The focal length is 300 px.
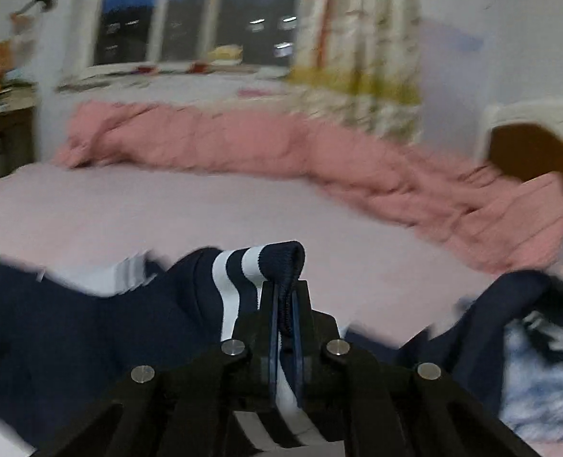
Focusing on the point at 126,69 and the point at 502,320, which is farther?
the point at 126,69

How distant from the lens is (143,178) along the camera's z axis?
0.801m

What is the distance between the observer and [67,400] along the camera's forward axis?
155mm

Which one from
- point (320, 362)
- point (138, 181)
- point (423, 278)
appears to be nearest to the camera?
point (320, 362)

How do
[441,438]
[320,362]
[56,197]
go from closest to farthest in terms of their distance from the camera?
[441,438]
[320,362]
[56,197]

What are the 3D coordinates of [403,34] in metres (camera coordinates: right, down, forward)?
(0.490, -0.767, 0.914)

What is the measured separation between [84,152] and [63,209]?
1.251 ft

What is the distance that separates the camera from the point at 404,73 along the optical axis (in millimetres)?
1001

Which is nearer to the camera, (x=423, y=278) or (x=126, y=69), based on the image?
(x=423, y=278)

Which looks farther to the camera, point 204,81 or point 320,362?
point 204,81

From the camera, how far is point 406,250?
57.3cm

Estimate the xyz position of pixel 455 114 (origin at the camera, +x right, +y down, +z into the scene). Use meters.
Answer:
(0.847, -0.542, 1.174)

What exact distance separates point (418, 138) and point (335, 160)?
63.4 centimetres

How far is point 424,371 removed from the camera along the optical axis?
64 mm

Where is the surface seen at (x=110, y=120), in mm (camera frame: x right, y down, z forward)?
(-586, -361, 831)

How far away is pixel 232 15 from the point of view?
1139mm

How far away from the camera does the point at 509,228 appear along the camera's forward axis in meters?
0.522

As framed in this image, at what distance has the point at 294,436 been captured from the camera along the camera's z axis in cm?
8.9

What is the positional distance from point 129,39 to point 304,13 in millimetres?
920

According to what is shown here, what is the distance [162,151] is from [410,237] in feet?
2.565

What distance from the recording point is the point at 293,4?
111.7 cm

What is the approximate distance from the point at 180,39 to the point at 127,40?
311mm

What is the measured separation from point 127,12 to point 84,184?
1117mm
